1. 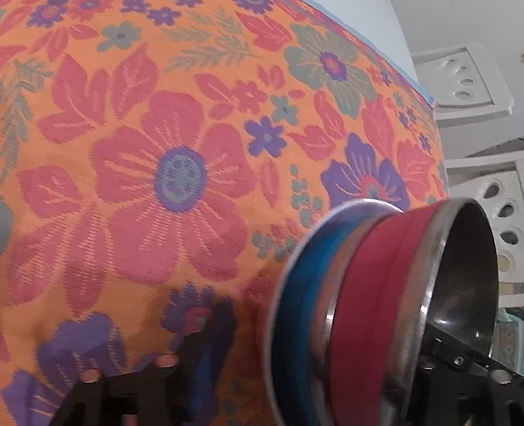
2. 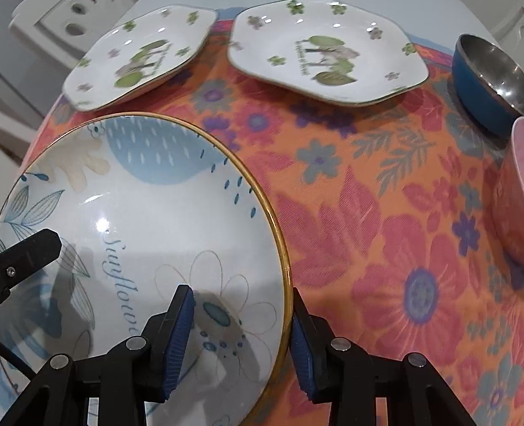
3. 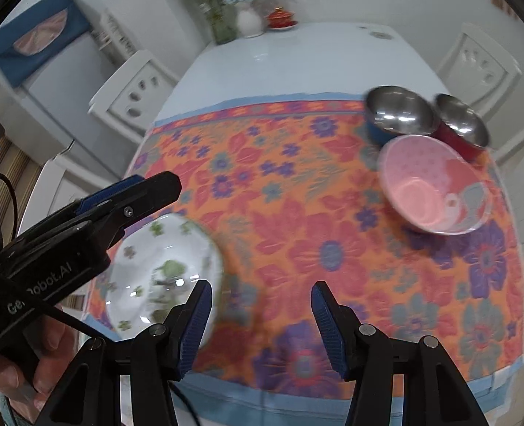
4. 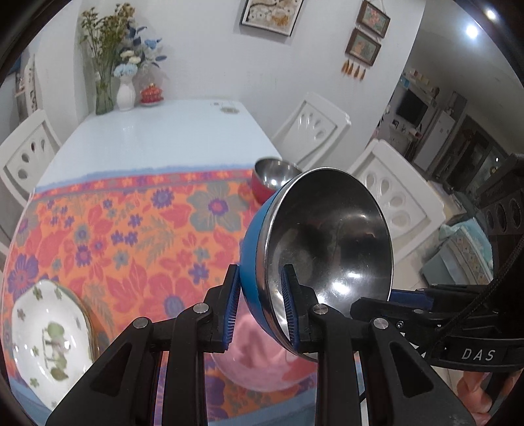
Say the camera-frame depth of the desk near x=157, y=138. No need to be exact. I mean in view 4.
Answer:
That's 52 centimetres.
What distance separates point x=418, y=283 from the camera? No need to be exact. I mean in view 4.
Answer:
I'd say 135 centimetres.
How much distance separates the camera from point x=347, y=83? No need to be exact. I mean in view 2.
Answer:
Close to 21 centimetres.
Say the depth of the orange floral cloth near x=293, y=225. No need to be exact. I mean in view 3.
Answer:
29 centimetres from the camera.
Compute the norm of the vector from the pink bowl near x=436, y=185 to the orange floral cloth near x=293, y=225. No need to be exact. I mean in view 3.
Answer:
Roughly 22 centimetres in a straight line.
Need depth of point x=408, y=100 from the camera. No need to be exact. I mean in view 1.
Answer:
About 33 centimetres from the camera.
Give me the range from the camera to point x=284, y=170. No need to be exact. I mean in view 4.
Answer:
Approximately 44 centimetres.
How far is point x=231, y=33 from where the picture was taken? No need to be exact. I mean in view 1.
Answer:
I'd say 19 centimetres.
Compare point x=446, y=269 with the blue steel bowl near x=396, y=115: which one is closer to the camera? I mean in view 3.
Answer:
I'd say point x=446, y=269.
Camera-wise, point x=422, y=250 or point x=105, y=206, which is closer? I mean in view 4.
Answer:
Point x=105, y=206 sits closer.
